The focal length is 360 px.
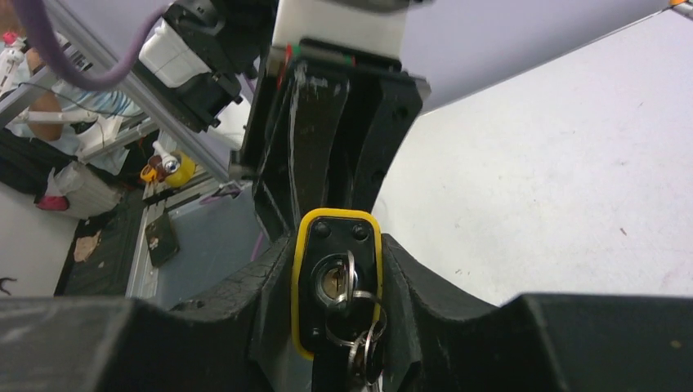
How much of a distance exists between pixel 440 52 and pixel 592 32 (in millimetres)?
342

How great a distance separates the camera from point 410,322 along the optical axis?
0.249 feet

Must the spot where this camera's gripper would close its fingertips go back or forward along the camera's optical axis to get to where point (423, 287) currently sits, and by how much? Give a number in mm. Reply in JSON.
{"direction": "back", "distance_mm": 62}

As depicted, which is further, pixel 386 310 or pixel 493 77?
pixel 493 77

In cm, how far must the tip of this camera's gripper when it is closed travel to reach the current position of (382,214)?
53.3

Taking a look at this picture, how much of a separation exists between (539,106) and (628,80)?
15.1cm

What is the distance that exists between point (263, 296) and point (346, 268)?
0.124ft

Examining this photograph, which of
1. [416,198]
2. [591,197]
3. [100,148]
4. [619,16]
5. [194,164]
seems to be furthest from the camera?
[100,148]

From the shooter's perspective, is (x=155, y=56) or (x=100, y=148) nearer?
(x=155, y=56)

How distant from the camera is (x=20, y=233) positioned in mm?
2086

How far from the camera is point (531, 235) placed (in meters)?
0.549

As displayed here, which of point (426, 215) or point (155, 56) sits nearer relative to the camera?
point (155, 56)

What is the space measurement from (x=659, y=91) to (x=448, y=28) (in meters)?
0.382

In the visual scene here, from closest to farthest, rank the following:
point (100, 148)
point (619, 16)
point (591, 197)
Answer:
point (591, 197) → point (619, 16) → point (100, 148)

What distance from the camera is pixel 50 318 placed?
0.032 metres

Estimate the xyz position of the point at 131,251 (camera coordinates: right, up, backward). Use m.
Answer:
(-1.277, -0.339, -2.112)

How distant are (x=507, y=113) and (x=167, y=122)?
2.229ft

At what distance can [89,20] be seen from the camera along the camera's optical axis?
1.837ft

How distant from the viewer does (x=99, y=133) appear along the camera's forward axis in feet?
3.940

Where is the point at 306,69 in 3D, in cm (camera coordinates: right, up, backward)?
(-1.4, 4.8, -13.3)

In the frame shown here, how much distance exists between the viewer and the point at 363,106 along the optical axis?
15.2 cm

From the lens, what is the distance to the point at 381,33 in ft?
0.476

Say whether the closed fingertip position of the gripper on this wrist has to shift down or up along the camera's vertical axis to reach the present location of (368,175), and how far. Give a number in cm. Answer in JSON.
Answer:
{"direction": "up", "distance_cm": 2.7}

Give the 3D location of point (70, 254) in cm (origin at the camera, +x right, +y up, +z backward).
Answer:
(-182.3, -39.4, -233.8)

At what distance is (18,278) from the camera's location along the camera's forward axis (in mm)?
2009

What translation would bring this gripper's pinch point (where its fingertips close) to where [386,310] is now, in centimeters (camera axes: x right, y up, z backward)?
(1.6, -1.8, 3.7)

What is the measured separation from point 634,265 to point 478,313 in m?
0.554
